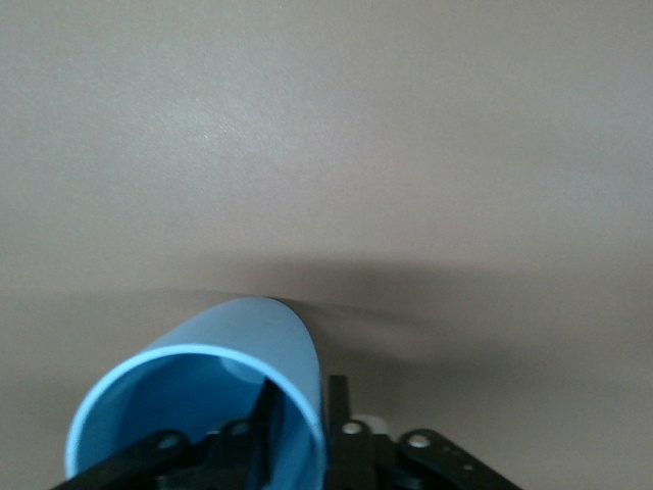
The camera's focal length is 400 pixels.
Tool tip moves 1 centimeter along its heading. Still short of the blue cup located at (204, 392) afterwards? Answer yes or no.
Yes.
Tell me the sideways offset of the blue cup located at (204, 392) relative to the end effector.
Left: 5.0 centimeters.
